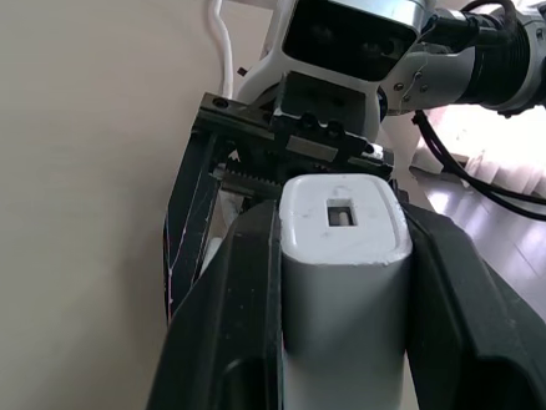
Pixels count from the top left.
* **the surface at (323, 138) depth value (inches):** 6.8
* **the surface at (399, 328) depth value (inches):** 3.2
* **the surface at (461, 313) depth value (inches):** 2.5
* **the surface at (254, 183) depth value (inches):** 7.6
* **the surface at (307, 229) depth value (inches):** 3.3
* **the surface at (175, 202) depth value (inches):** 6.3
